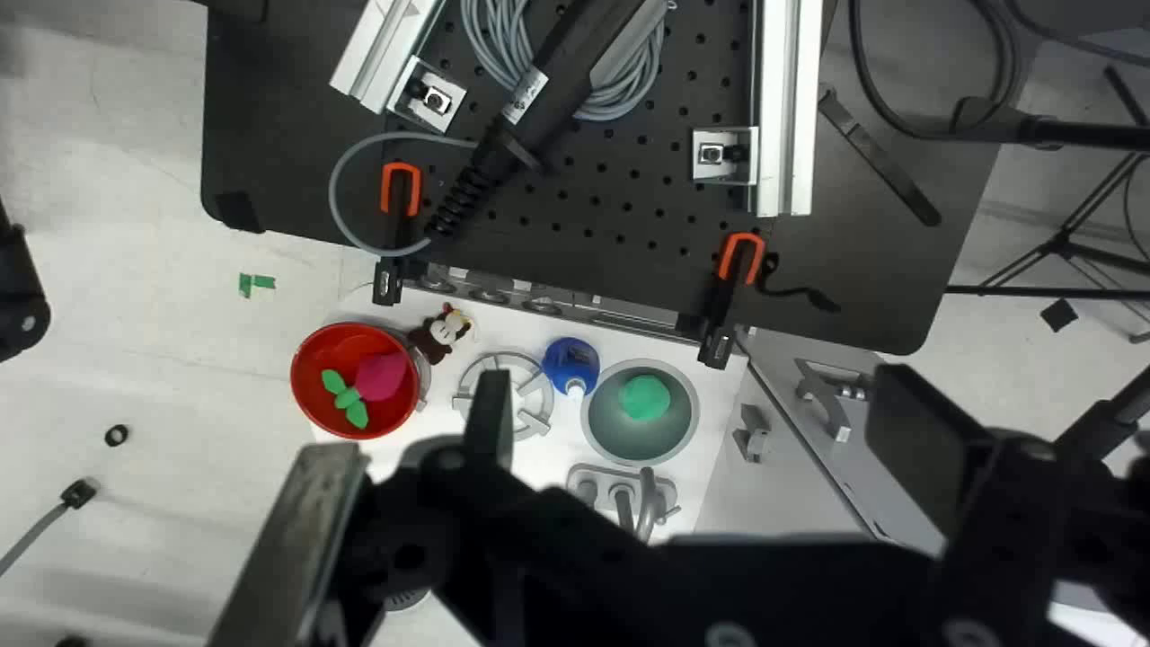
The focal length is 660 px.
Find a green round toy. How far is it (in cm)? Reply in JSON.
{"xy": [646, 397], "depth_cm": 92.2}
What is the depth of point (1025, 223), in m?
1.271
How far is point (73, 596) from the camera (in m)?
1.565
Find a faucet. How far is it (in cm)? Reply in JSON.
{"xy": [648, 500], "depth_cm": 93.6}
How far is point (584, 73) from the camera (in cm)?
44.4
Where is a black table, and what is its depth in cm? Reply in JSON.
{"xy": [583, 216], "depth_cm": 51.0}
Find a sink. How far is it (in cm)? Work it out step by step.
Location: (642, 448)
Edge pixels: (611, 460), (673, 367)
Apparent span = √((673 - 611)² + (460 - 367)²) = 112 px
True span ≈ 16.2 cm
Distance from the camera = focal length × true span / apparent span = 660 × 16.2 / 112 = 95.5 cm
